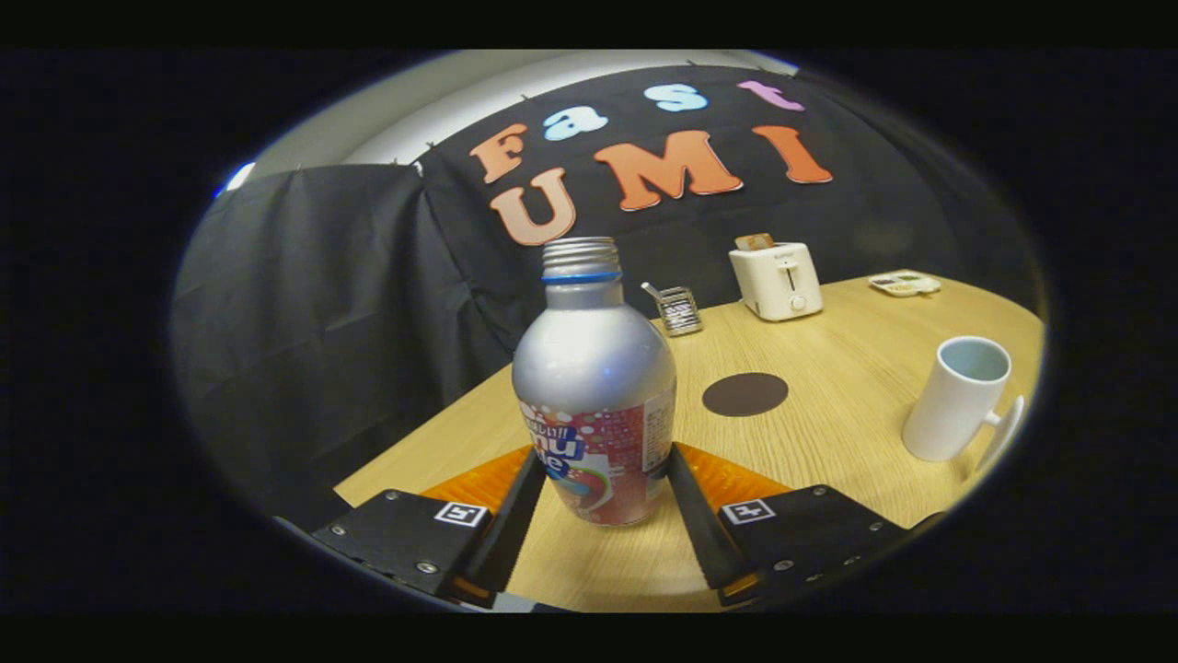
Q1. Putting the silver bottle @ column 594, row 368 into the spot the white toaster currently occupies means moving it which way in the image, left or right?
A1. Right.

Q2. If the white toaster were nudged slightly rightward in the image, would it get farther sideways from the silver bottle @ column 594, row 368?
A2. Yes.

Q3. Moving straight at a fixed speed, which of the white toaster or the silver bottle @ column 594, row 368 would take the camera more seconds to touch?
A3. The white toaster.

